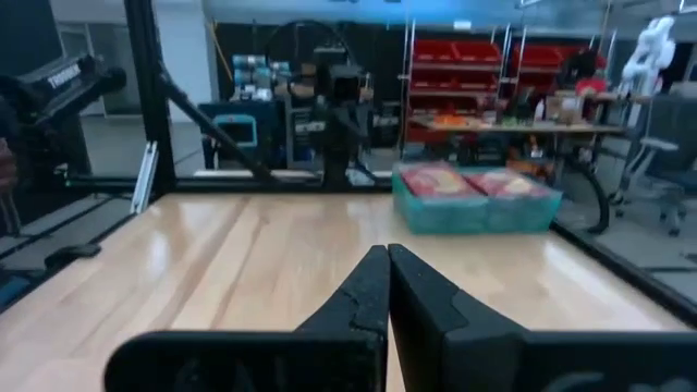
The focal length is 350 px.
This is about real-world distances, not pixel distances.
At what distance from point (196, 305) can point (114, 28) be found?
4553 millimetres

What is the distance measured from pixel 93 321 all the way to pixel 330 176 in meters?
0.485

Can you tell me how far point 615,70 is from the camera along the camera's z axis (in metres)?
3.780

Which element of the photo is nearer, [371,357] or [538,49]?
[371,357]

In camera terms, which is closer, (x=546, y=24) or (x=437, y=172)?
(x=437, y=172)

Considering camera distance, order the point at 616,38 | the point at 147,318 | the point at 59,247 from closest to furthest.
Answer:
the point at 147,318 → the point at 59,247 → the point at 616,38

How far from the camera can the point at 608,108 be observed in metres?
3.457

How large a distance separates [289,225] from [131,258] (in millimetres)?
230

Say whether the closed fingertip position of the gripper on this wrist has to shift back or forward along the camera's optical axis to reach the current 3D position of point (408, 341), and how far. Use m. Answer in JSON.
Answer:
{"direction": "back", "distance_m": 0.031}

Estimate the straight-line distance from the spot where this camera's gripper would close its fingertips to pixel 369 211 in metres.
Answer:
0.556

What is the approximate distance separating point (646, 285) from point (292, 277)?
42.9cm

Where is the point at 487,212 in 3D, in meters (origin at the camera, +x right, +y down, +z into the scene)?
(0.216, 0.023, 0.554)

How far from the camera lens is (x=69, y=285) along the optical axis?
412 millimetres

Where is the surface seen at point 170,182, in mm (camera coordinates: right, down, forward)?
(-374, -33, 728)

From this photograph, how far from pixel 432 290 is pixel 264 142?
9.299 feet

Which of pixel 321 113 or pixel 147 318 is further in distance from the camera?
pixel 321 113

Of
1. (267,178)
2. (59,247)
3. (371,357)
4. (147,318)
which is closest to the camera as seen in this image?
(371,357)

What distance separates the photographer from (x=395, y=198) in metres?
0.677

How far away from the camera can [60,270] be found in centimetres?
44.2

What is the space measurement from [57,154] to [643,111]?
3747 mm

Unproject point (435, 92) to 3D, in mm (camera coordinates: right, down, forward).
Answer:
(927, -1159, 3836)

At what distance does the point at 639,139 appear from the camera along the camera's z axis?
2859 millimetres

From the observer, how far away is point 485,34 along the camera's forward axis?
409.2 centimetres

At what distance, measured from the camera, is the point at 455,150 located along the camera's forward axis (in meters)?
3.049

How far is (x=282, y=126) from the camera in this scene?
276.8 centimetres

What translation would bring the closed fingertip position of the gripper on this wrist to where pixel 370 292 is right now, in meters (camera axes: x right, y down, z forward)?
(-0.006, 0.001, -0.037)

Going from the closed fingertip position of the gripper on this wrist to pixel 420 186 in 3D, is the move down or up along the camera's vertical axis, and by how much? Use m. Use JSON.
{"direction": "up", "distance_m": 0.038}
